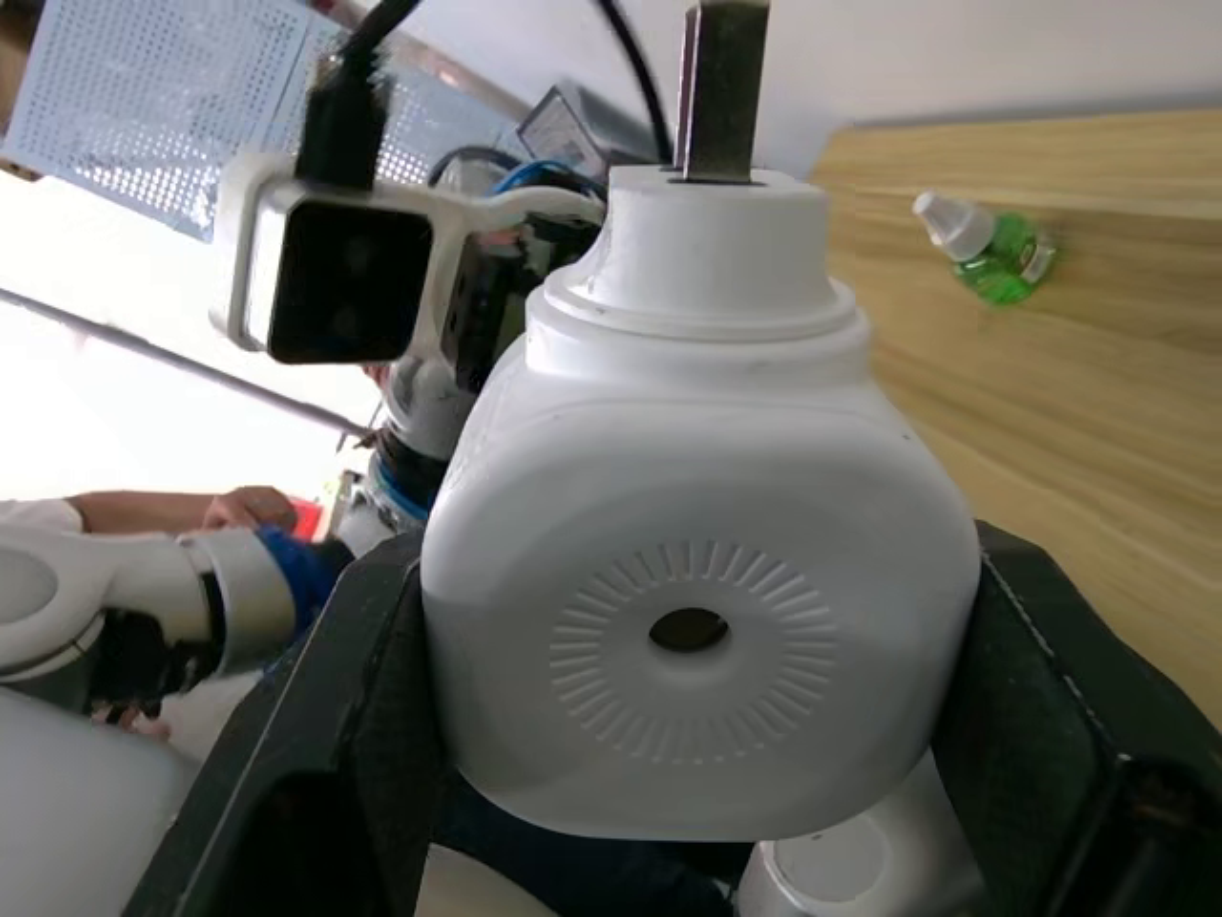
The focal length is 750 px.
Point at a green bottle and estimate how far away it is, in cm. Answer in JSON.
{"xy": [1003, 256], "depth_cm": 40.2}
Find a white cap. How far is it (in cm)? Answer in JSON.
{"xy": [961, 224], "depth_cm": 39.2}
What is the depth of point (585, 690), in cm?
8.0
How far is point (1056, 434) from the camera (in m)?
0.365
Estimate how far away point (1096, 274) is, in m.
0.382
